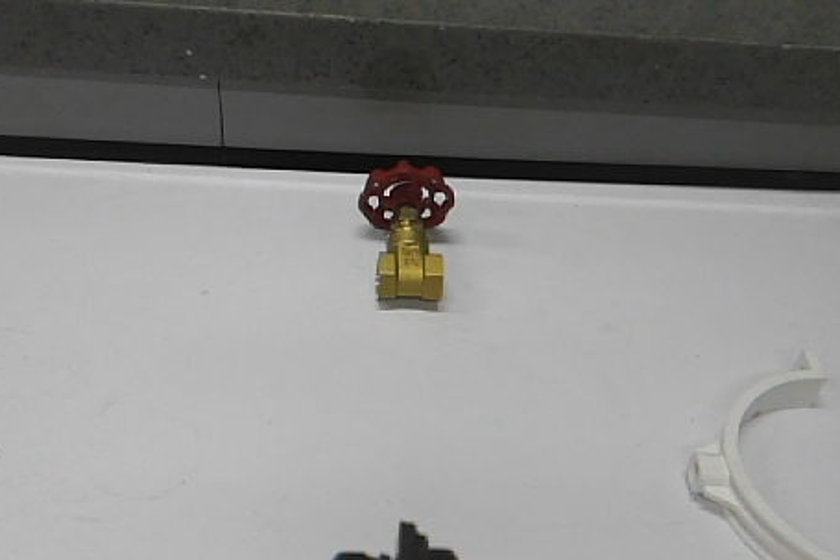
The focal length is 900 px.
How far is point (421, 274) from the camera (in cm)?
46.4
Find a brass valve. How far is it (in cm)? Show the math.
Location: (408, 198)
Edges: (402, 299), (407, 162)
Apparent size = sqrt((407 - 402)**2 + (299 - 162)**2) = 137 px
True size ~ 7.3 cm
Depth = focal length * true size / apparent size = 900 * 7.3 / 137 = 48.0 cm
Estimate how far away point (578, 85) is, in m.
0.52
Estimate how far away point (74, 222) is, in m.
0.50
